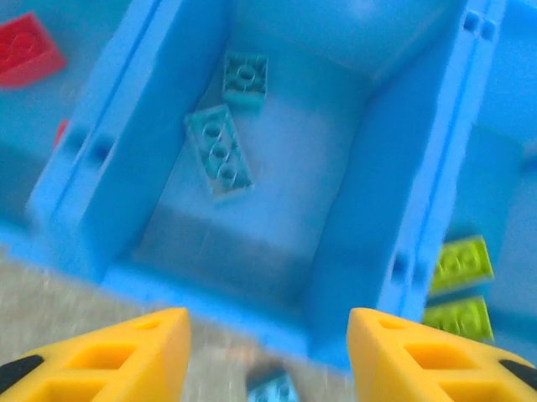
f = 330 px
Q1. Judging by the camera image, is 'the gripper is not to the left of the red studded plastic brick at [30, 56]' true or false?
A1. true

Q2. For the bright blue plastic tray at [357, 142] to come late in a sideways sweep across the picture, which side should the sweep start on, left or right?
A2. left

